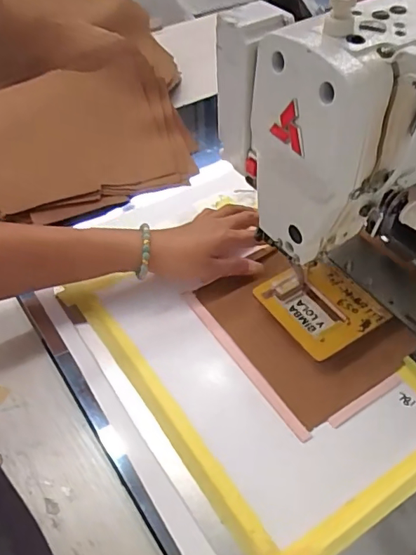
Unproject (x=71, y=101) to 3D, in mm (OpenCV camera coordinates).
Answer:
(-182, -232, 675)

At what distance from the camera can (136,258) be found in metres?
0.487

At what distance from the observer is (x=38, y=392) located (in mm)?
469

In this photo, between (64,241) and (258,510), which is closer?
(258,510)

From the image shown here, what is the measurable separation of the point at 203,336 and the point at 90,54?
1.537 feet

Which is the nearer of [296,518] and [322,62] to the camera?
[322,62]

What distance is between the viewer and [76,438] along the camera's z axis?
1.432ft

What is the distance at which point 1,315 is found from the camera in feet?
1.773

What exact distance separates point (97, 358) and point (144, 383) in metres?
0.057

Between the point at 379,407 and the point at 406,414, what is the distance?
2.4 cm

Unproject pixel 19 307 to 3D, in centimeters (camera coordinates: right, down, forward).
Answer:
(-21.0, 3.4, 55.1)

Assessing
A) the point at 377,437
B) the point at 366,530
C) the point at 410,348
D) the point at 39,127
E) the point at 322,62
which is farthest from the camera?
the point at 39,127

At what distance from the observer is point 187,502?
38.1cm

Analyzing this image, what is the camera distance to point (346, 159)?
34.9cm

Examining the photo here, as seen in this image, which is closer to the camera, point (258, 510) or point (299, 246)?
point (258, 510)

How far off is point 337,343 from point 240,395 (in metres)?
0.103

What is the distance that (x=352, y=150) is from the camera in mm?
345

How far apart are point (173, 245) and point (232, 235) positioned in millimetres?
69

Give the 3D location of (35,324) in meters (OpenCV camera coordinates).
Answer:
(-0.181, 0.050, 0.518)

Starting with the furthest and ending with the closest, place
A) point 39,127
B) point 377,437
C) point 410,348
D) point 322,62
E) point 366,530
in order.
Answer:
point 39,127 > point 410,348 > point 377,437 > point 366,530 > point 322,62

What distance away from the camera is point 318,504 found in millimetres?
373

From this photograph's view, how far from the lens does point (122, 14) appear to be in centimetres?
78.1

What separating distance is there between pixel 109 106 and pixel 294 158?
15.36 inches
